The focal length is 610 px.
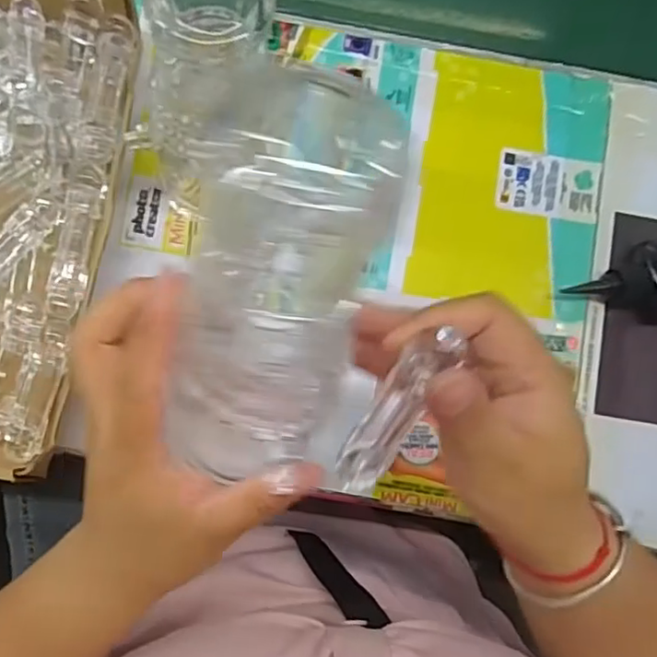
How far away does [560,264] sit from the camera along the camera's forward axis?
0.461 meters

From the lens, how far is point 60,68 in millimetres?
389

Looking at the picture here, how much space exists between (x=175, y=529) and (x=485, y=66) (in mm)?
401

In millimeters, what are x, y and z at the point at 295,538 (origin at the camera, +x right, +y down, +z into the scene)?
(-26, 162, 452)

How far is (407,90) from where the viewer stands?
46.4 centimetres

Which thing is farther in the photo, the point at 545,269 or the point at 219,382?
the point at 545,269

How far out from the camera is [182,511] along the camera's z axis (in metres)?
0.232

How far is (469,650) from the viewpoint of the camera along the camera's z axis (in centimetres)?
29.4

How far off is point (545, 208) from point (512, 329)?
0.826 ft

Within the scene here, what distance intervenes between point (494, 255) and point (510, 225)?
0.027m

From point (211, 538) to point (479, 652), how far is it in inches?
6.01

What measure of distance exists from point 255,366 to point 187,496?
62 mm

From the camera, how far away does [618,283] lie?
1.437ft

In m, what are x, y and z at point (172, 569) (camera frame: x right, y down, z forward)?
(-0.067, 0.105, 0.248)

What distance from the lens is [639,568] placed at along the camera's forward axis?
0.288 m

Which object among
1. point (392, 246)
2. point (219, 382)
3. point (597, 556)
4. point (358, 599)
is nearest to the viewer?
point (219, 382)

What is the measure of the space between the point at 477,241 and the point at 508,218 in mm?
29

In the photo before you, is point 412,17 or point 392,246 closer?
point 392,246

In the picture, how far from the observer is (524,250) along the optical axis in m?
0.460

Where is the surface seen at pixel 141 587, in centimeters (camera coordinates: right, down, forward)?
(-8.3, 11.5, 25.1)

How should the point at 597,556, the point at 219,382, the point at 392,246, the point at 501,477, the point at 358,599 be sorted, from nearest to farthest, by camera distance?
1. the point at 219,382
2. the point at 501,477
3. the point at 597,556
4. the point at 358,599
5. the point at 392,246

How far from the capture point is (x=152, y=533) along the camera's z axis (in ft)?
0.774
